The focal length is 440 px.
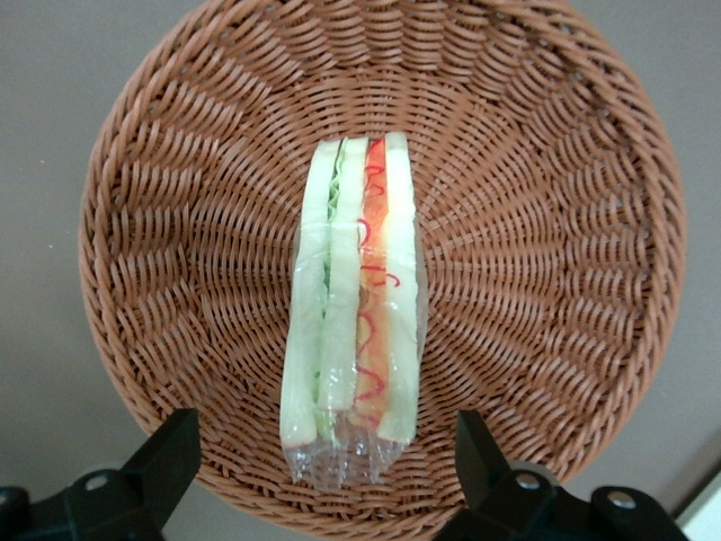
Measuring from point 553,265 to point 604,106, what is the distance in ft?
0.290

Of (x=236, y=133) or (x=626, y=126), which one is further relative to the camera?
(x=236, y=133)

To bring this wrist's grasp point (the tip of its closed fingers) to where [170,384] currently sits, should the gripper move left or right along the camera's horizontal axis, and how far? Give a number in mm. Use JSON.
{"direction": "left", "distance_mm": 95}

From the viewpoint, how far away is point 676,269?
0.206m

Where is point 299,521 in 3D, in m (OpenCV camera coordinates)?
(-0.035, 0.133, 0.235)

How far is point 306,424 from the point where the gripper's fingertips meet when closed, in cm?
1.1

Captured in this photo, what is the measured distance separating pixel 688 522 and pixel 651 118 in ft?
0.889

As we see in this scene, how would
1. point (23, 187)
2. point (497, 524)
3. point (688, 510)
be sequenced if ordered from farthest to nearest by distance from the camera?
point (688, 510)
point (23, 187)
point (497, 524)

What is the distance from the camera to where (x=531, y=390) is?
0.837ft

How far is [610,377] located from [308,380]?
6.34 inches

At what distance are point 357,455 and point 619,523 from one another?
88 millimetres

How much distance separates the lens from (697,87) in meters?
0.246

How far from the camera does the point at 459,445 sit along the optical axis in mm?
141

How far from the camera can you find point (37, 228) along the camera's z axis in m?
0.264

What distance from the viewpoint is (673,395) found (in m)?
0.280

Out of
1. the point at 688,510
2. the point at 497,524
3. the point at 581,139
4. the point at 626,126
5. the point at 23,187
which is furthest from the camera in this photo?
the point at 688,510

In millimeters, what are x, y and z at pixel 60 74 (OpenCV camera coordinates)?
(-173, -115, 247)

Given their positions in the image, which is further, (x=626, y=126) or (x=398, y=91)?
(x=398, y=91)

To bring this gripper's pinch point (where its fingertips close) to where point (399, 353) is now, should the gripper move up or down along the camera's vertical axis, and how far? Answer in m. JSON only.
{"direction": "up", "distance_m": 0.024}

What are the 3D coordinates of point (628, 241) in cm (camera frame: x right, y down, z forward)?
(13.3, -1.7, 21.8)

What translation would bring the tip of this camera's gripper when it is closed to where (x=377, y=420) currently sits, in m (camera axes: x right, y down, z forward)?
(0.017, -0.001, -0.009)

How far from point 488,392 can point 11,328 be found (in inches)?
11.87

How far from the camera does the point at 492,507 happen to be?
0.093 m

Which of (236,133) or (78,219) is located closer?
(236,133)

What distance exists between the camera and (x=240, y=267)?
0.836ft

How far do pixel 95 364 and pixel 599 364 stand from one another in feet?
0.990

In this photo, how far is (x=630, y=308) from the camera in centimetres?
22.0
